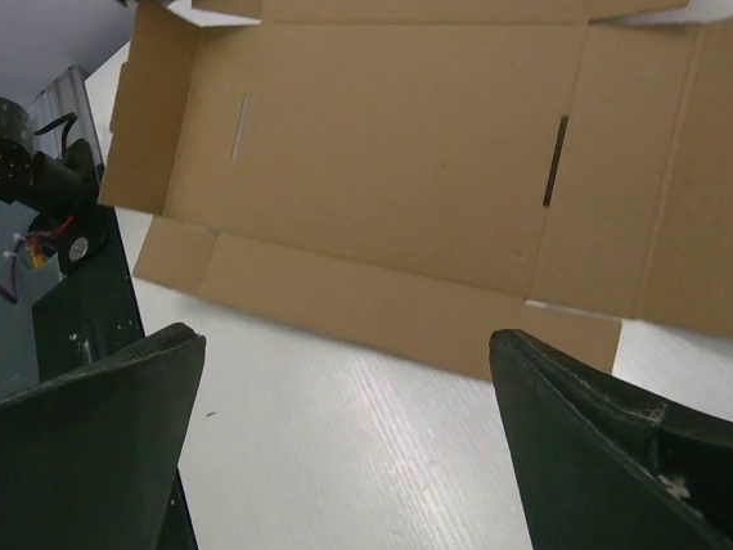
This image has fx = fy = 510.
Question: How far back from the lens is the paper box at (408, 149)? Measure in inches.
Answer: About 14.7 in.

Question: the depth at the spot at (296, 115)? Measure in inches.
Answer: About 16.2 in.

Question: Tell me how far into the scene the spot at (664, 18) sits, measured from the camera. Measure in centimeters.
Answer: About 32.0 cm.

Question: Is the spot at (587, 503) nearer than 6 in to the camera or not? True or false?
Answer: True.

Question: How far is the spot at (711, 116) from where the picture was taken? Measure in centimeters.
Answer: About 29.5 cm.

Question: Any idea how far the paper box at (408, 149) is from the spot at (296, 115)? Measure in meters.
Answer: About 0.103 m.

